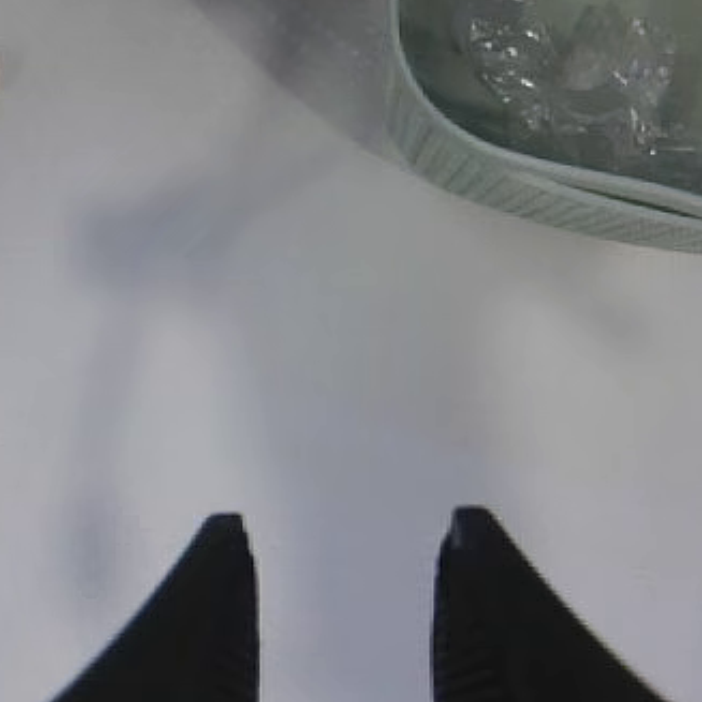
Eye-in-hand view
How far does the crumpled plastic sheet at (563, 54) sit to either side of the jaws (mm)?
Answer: Right 71 mm.
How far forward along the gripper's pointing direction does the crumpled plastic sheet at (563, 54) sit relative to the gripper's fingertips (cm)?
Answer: 22.3 cm.
